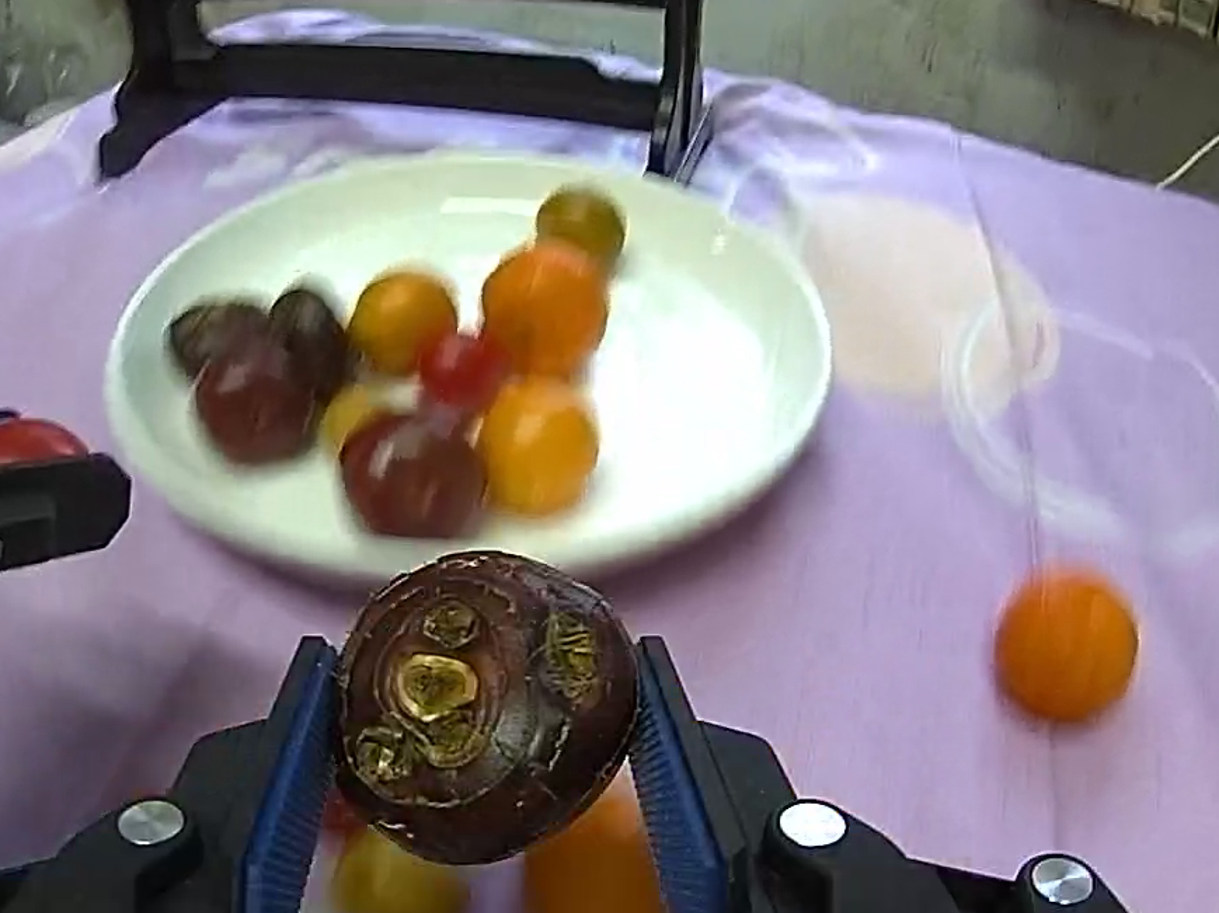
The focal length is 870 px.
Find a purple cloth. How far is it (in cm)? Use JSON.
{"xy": [1092, 369], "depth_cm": 30.0}
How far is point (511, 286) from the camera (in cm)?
29.0
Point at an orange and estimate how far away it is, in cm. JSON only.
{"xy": [1068, 629], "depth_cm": 18.9}
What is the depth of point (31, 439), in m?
0.154
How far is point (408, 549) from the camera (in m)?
0.214
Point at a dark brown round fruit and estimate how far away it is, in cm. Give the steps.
Pixel: (483, 673)
Opposite edges: (338, 708), (636, 708)
Apparent span = 636 - 338 = 298 px
Physical span ≈ 3.8 cm
Depth = focal length × physical span / apparent span = 870 × 3.8 / 298 = 11.1 cm
